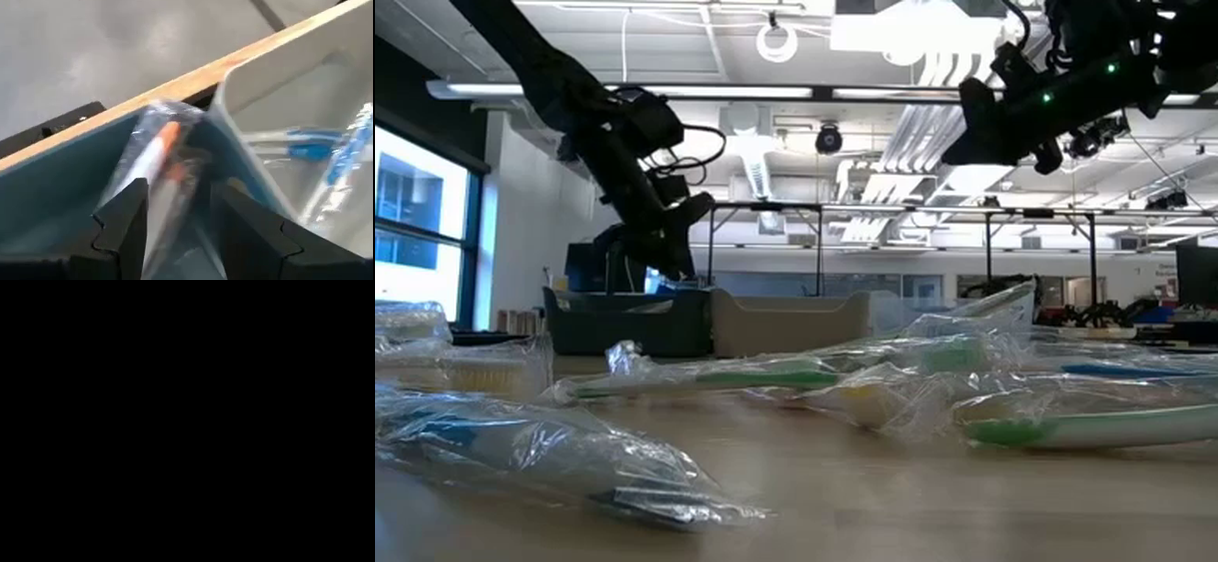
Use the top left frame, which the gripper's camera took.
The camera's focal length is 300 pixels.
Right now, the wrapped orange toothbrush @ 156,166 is 0.04m from the gripper tips.
